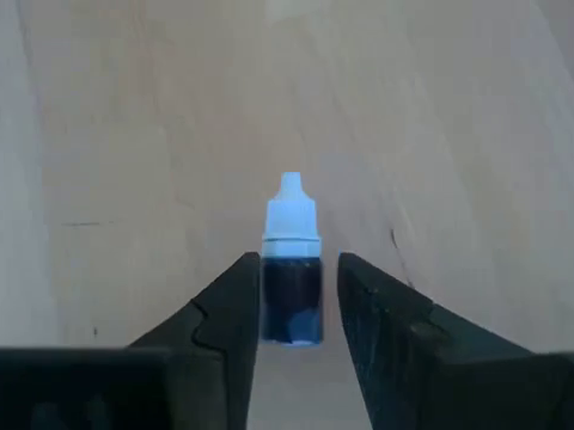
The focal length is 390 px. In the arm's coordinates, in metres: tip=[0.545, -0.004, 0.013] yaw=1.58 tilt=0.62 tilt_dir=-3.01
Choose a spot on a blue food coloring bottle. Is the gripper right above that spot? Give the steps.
Blue food coloring bottle: pixel (291, 281)
Where the gripper would land: (298, 279)
Error right in the image: about -0.001 m
Error up in the image: about -0.001 m
Image right, in the arm's axes = (cos(yaw), sin(yaw)) = (cos(1.58), sin(1.58)) = (-0.009, 1.000)
Image up, in the arm's axes = (-sin(yaw), cos(yaw)) = (-1.000, -0.009)
Move = error right * image right + error up * image up = -0.001 * (-0.009, 1.000) + (-0.001) * (-1.000, -0.009) = (0.001, -0.001) m
Goal = tip + move = (0.545, -0.004) + (0.001, -0.001) = (0.546, -0.005) m
Distance to move = sqrt(0.001^2 + (-0.001)^2) = 0.001 m
Lined up (within 0.02 m)? 0.001 < 0.02, so yes
